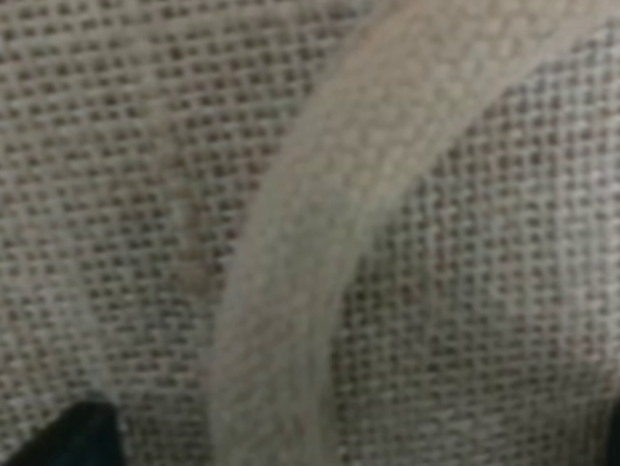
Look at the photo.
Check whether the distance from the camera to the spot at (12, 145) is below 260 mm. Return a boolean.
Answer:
True
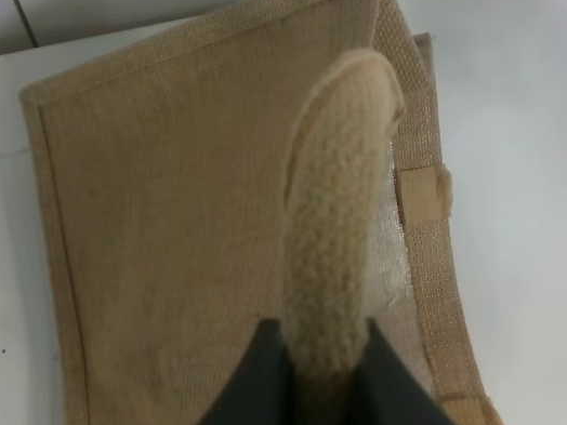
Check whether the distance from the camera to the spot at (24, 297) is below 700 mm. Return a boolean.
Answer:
True
